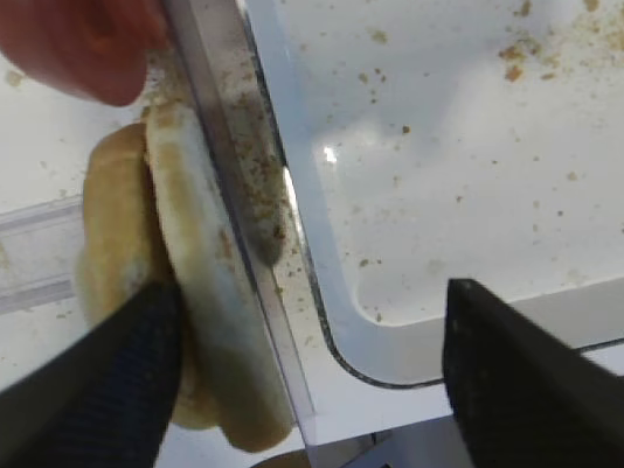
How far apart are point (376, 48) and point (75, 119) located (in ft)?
0.347

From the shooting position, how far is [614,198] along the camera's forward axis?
0.213m

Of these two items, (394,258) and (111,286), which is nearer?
(111,286)

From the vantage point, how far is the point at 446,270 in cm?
22.3

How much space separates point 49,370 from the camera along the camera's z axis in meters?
0.084

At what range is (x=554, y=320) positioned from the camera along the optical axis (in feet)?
0.726

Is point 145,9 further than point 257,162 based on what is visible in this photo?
No

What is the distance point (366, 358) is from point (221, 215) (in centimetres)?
11.3

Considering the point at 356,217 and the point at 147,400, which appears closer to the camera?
the point at 147,400

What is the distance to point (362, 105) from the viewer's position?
195 mm

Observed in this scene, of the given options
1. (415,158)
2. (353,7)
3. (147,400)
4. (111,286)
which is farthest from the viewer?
(415,158)

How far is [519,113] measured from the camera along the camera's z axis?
0.199 meters

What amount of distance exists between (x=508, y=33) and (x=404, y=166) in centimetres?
5.6

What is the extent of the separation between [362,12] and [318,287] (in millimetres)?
92

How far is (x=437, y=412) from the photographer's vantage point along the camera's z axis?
25.4cm

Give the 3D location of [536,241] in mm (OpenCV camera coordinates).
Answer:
(85, 2, 219)

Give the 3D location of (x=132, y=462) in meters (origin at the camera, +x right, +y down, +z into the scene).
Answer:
(-0.029, 0.036, 0.095)

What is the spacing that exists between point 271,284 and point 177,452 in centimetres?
9.1

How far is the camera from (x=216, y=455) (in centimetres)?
25.8

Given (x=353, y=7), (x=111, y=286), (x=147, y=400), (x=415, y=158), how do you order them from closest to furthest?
(x=147, y=400)
(x=111, y=286)
(x=353, y=7)
(x=415, y=158)

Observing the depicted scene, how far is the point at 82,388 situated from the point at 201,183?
2.13 inches

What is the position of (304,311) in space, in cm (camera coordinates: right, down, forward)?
(-0.3, 3.0, 23.0)

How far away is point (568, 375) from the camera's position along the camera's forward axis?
0.081 metres
